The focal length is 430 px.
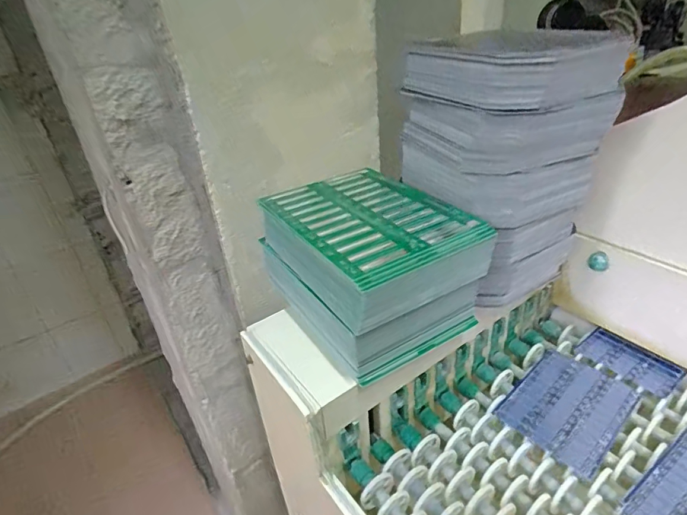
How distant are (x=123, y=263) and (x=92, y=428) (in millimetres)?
767

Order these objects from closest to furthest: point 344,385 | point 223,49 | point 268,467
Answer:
1. point 344,385
2. point 223,49
3. point 268,467

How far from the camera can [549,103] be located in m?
0.371

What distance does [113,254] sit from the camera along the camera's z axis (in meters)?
2.102

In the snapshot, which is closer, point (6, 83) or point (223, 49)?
point (223, 49)

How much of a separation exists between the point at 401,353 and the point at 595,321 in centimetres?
32.7

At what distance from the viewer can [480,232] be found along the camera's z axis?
0.404 m

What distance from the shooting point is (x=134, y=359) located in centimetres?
215.2

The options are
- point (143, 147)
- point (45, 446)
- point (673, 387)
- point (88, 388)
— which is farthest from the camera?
point (88, 388)

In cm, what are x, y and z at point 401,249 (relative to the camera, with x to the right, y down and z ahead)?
(5.3, -0.7, 38.5)

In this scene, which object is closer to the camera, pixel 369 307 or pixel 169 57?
pixel 369 307

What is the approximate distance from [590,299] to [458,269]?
28.9cm

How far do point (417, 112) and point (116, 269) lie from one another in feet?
6.811

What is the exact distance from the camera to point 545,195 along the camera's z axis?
0.435 m

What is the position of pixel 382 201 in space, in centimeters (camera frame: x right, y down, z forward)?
(4.4, -6.3, 47.6)

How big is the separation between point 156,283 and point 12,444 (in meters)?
1.714

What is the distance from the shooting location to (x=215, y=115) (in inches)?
24.83

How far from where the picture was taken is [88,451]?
183.8 centimetres

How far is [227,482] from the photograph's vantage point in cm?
143.8

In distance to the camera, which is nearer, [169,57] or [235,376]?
[169,57]

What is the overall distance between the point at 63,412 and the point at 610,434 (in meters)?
2.253

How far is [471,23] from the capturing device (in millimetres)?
609

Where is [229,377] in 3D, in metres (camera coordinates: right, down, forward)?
(-0.233, 0.245, 0.868)
